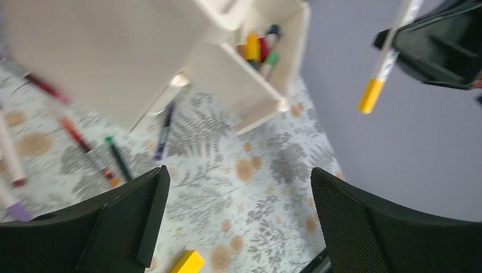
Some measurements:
Query: After rotating the photo 90 degrees clockwise, is the purple-capped marker located at column 165, row 132 higher or lower than the red-and-orange pen located at column 67, row 125?
Result: Lower.
Query: Listing them left to right as the camera sees them, which should I name first, the purple-capped marker located at column 165, row 132 or the red-and-orange pen located at column 67, row 125?
Result: The red-and-orange pen.
